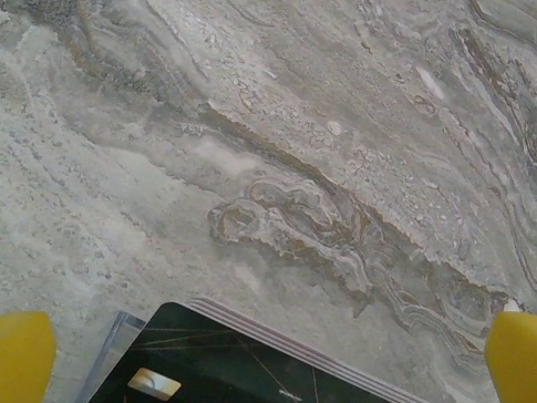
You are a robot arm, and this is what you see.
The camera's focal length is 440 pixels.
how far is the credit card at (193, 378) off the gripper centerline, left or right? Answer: It's 1.8 cm left.
